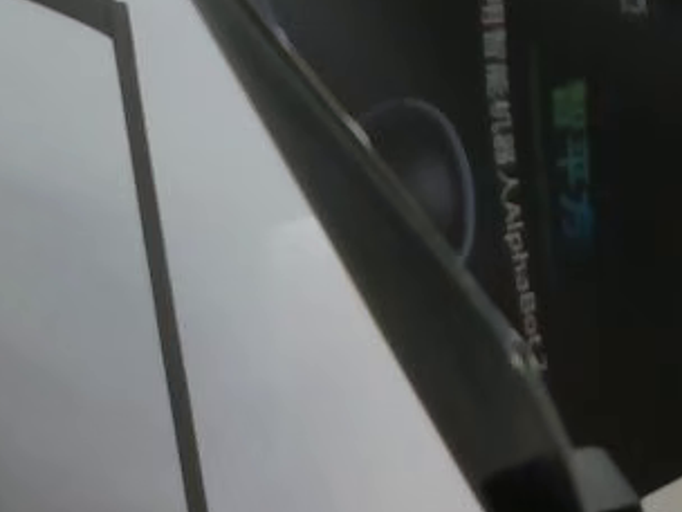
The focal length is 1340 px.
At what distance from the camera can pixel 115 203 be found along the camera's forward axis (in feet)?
1.358

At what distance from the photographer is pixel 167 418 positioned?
427 mm

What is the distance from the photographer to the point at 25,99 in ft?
1.201

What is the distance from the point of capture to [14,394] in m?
0.337

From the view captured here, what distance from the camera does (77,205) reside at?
0.387 m

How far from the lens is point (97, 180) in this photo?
40.4 centimetres

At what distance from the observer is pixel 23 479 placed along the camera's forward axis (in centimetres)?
33.6
